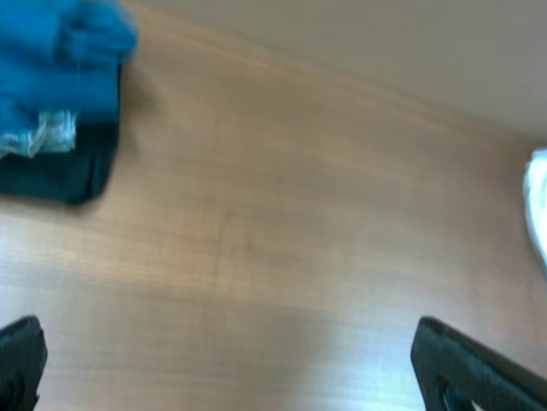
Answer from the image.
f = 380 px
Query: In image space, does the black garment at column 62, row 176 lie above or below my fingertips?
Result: Above
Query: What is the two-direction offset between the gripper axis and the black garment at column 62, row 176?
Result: 16.2 cm to the left and 6.8 cm down
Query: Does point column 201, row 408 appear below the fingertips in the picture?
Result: Yep
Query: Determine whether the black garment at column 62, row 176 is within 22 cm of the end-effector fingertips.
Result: Nope
